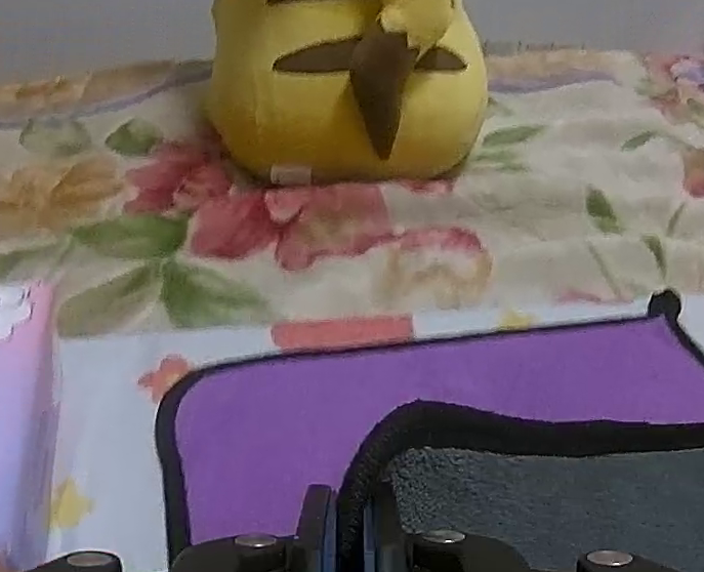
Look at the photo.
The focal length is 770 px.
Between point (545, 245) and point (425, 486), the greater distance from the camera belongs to point (545, 245).
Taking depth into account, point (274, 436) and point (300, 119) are 12 inches apart.
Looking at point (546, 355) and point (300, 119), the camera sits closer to point (546, 355).
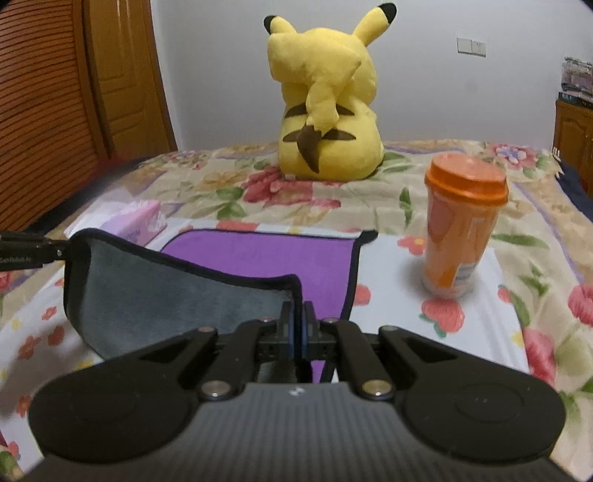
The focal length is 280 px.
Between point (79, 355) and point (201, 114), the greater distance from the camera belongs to point (201, 114).
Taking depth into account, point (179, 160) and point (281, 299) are 35 inches apart.
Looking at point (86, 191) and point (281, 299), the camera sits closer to point (281, 299).
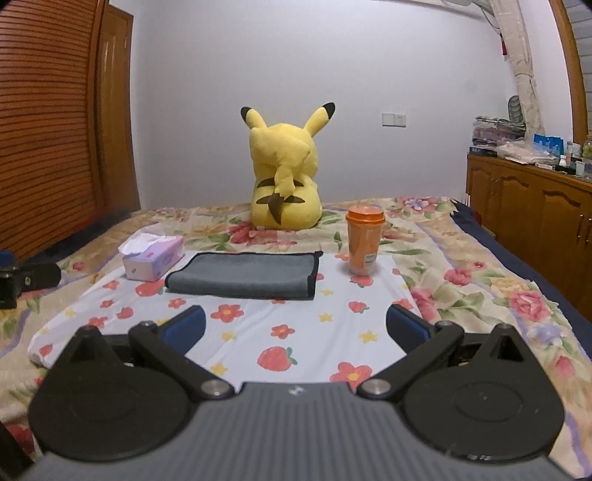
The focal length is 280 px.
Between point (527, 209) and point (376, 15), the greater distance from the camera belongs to point (376, 15).
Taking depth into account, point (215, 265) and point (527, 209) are 59 inches apart.
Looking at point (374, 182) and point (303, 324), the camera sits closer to point (303, 324).
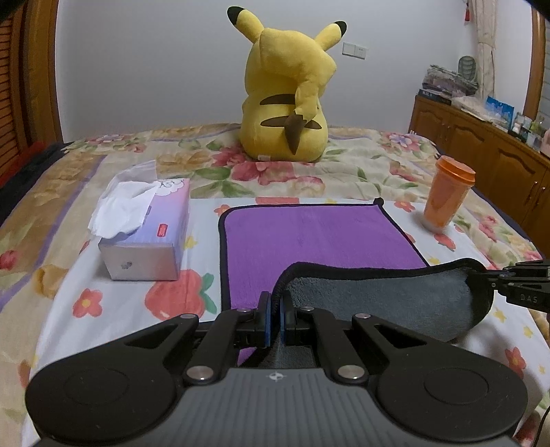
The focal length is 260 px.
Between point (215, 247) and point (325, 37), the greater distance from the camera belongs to point (325, 37).
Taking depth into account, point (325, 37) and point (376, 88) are 47 inches apart.
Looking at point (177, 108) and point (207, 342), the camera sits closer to point (207, 342).
